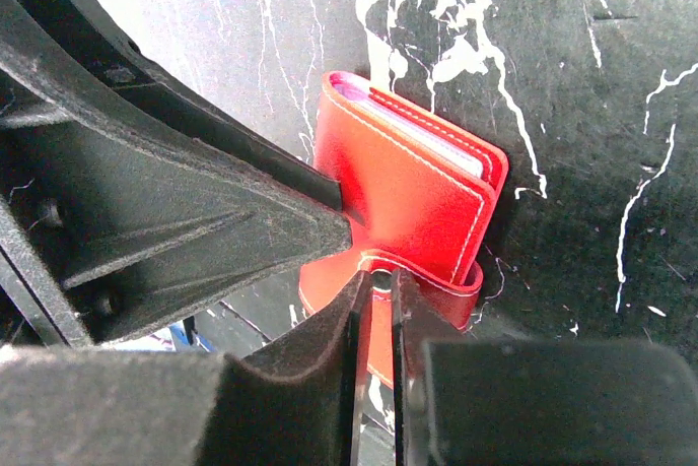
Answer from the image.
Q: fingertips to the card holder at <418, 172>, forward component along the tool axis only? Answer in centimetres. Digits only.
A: 2
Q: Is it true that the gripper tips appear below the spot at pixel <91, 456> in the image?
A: no
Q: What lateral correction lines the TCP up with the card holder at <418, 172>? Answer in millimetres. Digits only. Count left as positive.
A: -13
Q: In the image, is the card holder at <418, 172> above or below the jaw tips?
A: above
